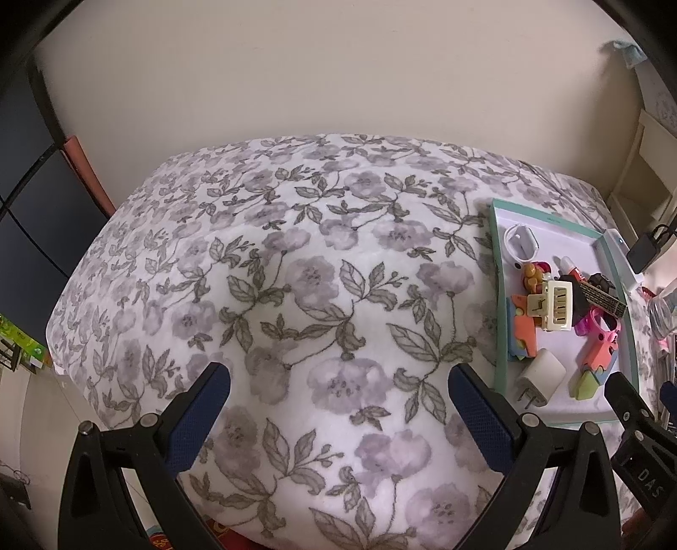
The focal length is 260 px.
> Locate the flowered cloth with one point.
296,275
> What is the distance between the camera and the tray in centimetres?
23.3 cm
> Give the depth of the surface at 549,193 relative to the camera. Measure in centimetres.
34.2 cm
